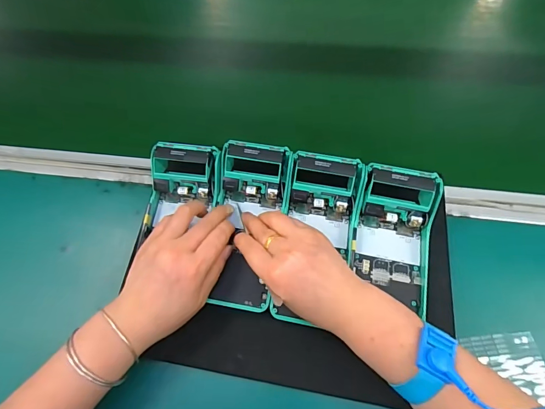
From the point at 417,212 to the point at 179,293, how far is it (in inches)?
10.00

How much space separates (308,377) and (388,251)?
15.0 centimetres

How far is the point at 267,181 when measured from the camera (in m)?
0.387

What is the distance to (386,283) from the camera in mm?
376

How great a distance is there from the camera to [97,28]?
70.1 cm

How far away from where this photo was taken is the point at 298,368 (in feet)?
1.151

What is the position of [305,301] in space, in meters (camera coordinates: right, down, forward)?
(0.028, 0.082, 0.315)

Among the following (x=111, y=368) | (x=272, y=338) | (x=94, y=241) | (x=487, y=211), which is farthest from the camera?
(x=94, y=241)

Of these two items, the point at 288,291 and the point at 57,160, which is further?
the point at 57,160

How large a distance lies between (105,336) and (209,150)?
20.0 centimetres

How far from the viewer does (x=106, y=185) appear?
448 millimetres

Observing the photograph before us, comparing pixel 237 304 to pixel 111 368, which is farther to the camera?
pixel 237 304

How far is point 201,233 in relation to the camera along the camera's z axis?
34.8 cm

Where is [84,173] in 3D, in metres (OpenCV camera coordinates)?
(-0.252, -0.043, 0.454)

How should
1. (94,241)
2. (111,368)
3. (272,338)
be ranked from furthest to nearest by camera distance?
(94,241)
(272,338)
(111,368)

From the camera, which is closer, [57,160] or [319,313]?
[319,313]

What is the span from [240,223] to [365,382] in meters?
0.189

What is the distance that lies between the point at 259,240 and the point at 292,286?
0.055 metres

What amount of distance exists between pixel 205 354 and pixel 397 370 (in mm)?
172

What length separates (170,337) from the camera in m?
0.342

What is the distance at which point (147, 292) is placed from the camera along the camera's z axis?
320 mm

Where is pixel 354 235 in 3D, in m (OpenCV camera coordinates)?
(0.088, 0.032, 0.388)

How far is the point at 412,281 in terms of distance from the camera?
37.7cm
